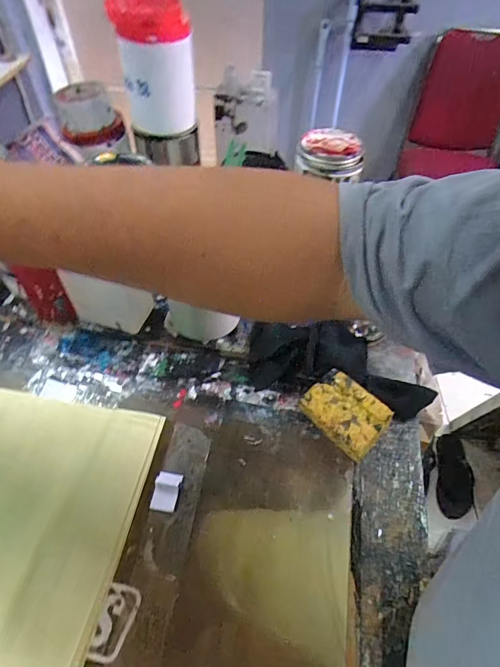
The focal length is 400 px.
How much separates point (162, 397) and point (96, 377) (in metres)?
0.094

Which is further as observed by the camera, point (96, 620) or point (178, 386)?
point (178, 386)

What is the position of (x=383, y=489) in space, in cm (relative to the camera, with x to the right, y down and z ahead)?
(15.1, 17.6, 45.7)

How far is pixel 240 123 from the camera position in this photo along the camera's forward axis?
64.5cm

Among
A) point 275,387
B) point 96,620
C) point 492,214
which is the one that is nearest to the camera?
point 492,214

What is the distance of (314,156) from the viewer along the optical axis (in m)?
0.634

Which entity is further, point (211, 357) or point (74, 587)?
point (211, 357)

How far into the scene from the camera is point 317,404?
1.597 feet

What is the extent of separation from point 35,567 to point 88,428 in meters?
0.149

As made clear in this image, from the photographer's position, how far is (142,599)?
385 millimetres

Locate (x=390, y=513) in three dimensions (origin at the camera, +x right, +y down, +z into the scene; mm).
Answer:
(153, 196, 440)

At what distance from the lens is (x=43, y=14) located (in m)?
1.604

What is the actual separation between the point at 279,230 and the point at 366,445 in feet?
0.981

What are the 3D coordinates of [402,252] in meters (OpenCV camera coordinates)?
(0.087, -0.046, 0.230)

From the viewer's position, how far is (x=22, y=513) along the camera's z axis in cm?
42.0

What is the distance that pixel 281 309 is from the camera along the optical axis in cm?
26.8

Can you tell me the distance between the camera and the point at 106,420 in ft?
1.616

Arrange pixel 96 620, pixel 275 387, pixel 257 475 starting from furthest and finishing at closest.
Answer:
pixel 275 387 → pixel 257 475 → pixel 96 620

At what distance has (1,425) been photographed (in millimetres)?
484

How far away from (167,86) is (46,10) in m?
1.557

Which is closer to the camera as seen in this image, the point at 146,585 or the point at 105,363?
the point at 146,585

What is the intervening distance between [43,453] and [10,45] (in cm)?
182.7

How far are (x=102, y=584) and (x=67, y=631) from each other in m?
0.043
